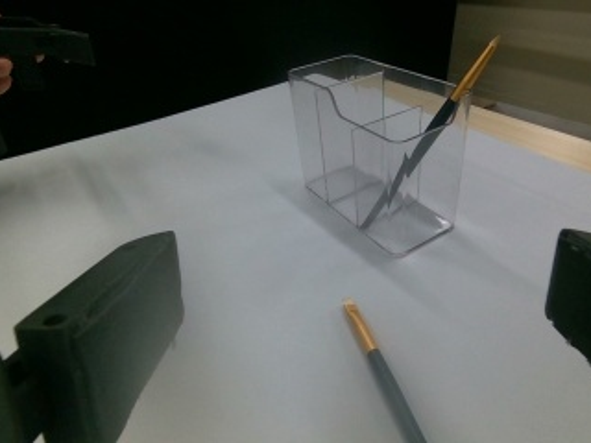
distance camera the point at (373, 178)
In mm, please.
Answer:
245 millimetres.
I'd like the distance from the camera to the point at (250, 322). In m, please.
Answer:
0.239 metres.
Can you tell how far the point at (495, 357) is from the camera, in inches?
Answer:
7.7 inches.
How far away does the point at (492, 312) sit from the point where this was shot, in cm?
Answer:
21.8 centimetres.
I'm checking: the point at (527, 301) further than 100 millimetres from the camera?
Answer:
Yes.
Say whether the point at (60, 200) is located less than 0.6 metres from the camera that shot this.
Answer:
Yes.
